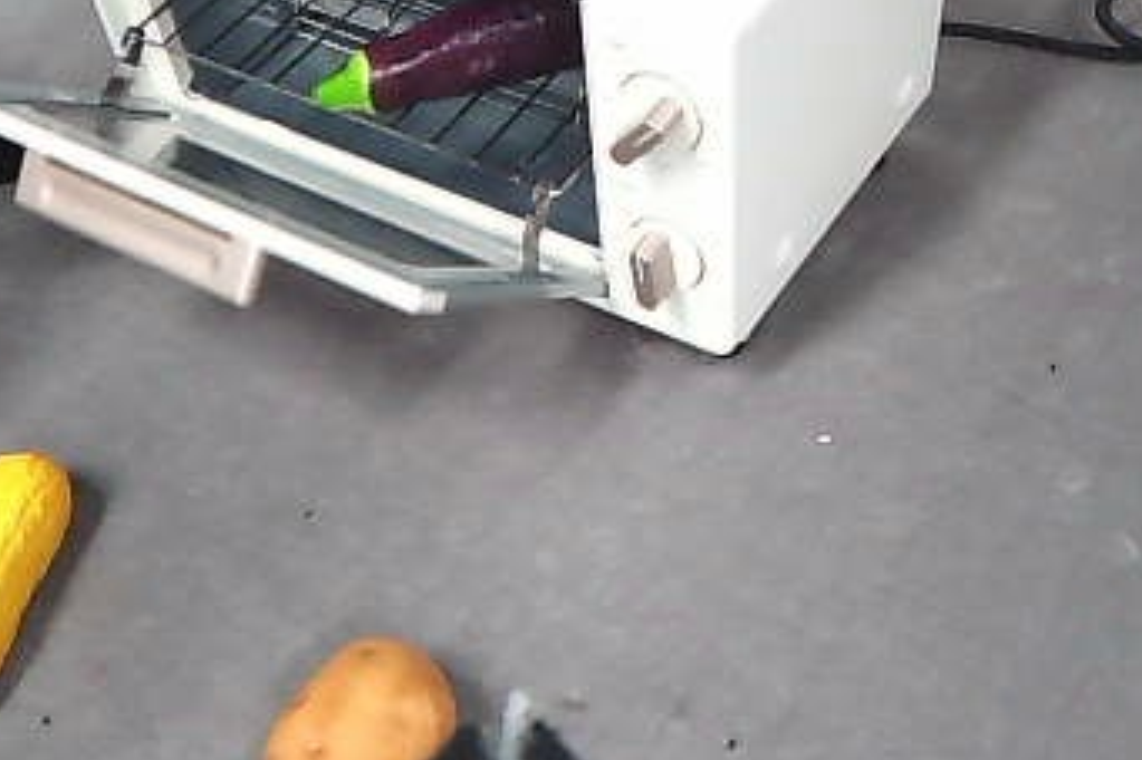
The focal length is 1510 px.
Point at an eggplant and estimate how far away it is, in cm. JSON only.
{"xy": [517, 35], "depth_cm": 65.0}
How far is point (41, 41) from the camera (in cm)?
90.2
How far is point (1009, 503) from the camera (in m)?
0.64
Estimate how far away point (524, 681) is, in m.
0.61
